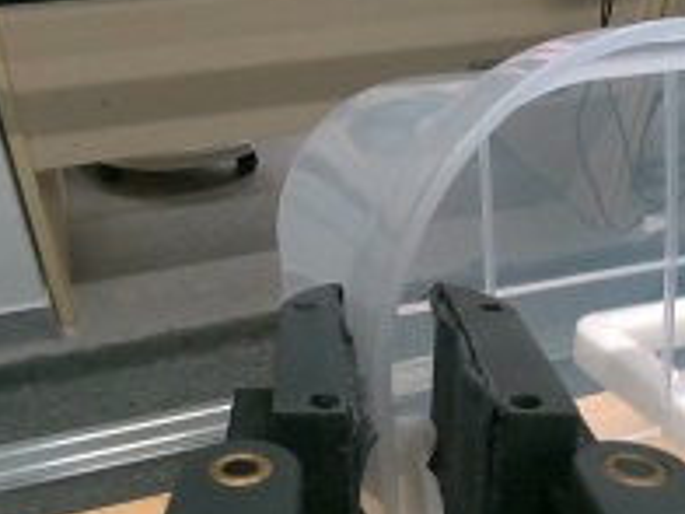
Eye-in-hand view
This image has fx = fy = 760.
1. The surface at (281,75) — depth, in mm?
It's roughly 1284 millimetres from the lens.
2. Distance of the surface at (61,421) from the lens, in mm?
Roughly 1218 millimetres.
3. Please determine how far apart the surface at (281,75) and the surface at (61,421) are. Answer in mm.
approx 680 millimetres
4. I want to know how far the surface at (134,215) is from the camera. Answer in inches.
Roughly 67.9 inches from the viewpoint.
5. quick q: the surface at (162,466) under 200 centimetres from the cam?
Yes
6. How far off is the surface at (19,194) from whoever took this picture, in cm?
It's roughly 122.8 centimetres from the lens.
